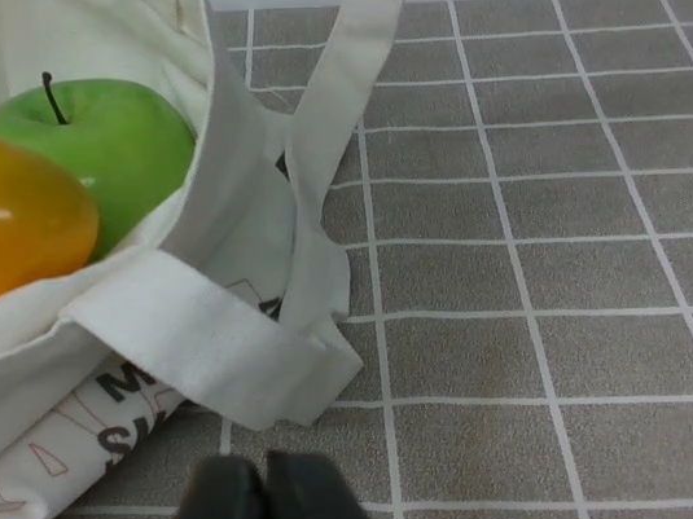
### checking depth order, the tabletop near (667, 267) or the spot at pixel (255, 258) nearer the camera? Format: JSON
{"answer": "spot at pixel (255, 258)"}

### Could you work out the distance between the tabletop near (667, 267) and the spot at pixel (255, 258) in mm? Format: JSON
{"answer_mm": 152}

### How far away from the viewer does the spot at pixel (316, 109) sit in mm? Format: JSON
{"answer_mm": 377}

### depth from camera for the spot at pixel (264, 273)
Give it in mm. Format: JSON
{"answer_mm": 321}

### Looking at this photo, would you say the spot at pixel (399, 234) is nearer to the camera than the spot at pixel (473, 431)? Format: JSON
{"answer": false}

